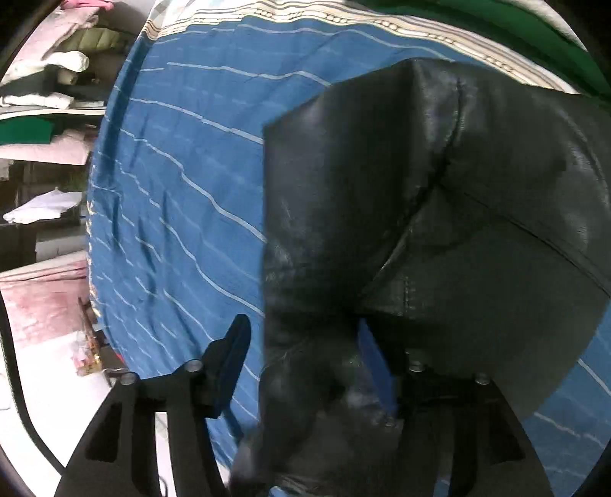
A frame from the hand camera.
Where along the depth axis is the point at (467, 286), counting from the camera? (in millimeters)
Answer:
About 83 mm.
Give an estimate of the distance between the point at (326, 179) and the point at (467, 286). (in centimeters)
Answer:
Roughly 7.5 cm.
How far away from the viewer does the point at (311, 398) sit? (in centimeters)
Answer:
Maybe 10.1 cm.
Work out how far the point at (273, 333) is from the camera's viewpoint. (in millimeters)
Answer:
About 116 mm.
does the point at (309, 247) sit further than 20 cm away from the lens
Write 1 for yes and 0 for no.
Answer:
0
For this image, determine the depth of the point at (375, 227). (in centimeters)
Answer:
Depth: 9.0 cm.
